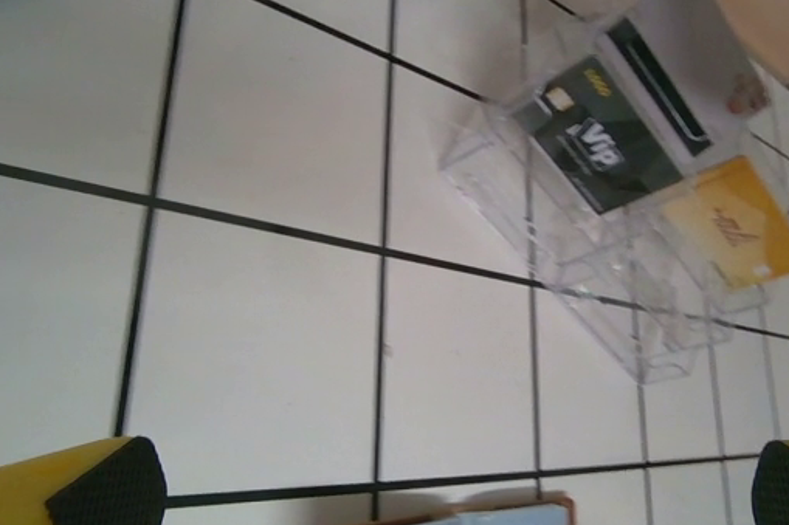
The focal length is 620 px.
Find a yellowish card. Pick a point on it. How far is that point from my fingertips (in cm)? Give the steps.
Where the fingertips would meet: at (458, 468), depth ≈ 9.4 cm
Yellowish card: at (733, 219), depth ≈ 34.5 cm
Ahead = object depth - fingertip depth = 34.5 - 9.4 = 25.1 cm
Right of the fingertips ≈ 15.9 cm
Down from the fingertips ≈ -4.9 cm
Total distance = √(ahead² + right² + down²) = √(25.1² + 15.9² + (-4.9)²) = 30.1 cm
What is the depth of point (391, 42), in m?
0.31
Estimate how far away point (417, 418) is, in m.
0.27
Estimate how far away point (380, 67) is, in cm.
29.8
